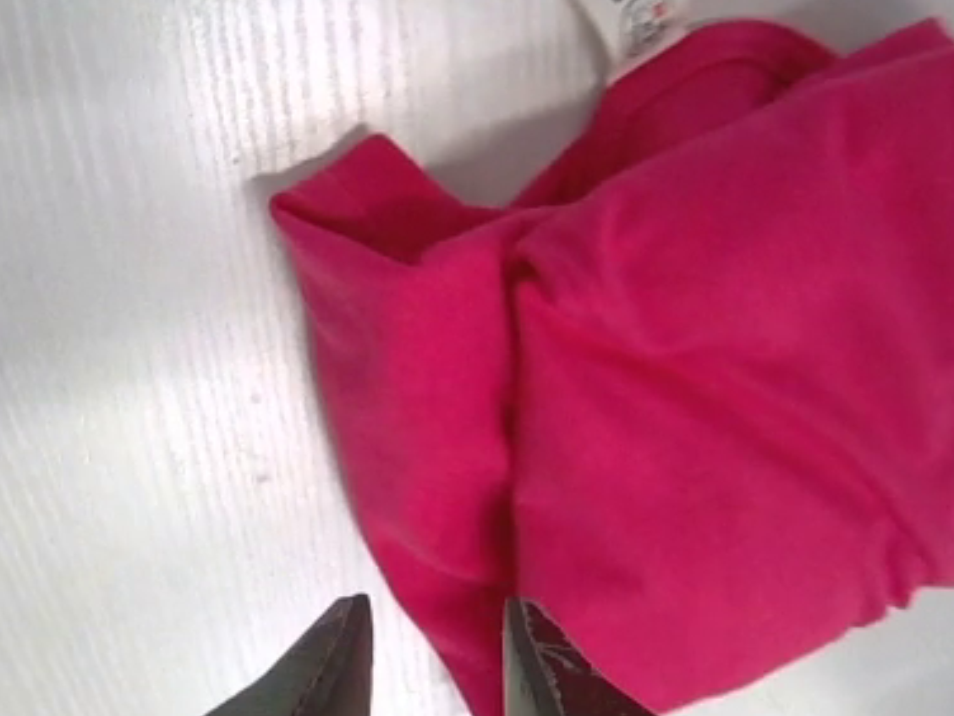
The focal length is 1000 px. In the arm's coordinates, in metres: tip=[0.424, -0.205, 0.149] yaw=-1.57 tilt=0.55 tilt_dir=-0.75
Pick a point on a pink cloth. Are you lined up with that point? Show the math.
Pink cloth: pixel (701, 397)
Where the gripper would land: (252, 353)
Offset right in the image ≈ 0.104 m
Offset up in the image ≈ -0.012 m
Image right, in the arm's axes = (cos(yaw), sin(yaw)) = (cos(-1.57), sin(-1.57)) = (0.001, -1.000)
Image up, in the arm's axes = (-sin(yaw), cos(yaw)) = (1.000, 0.001)
Move = offset right · image right + offset up · image up = 0.104 · (0.001, -1.000) + (-0.012) · (1.000, 0.001) = (-0.012, -0.104) m
Target = tip + move = (0.424, -0.205) + (-0.012, -0.104) = (0.412, -0.309) m
Distance to move = √((-0.012)² + (-0.104)²) = 0.105 m
Lined up (within 0.02 m)? 0.105 ≥ 0.02, so no
